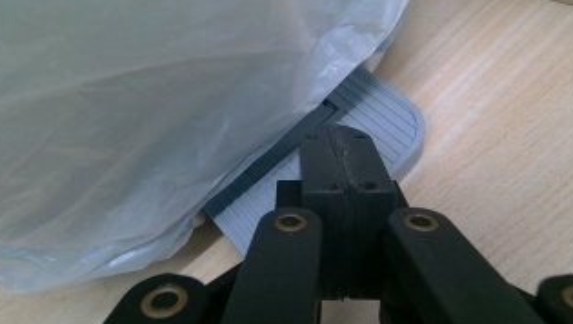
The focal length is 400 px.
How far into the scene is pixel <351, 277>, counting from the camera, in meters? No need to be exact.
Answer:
0.07 m
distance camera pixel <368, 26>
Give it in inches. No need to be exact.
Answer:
4 in
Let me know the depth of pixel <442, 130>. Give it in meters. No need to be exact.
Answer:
0.12 m
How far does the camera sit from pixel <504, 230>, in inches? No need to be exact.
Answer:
4 in
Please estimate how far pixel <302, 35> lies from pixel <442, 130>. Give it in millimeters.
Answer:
60 mm
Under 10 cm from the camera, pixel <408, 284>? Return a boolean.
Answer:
true
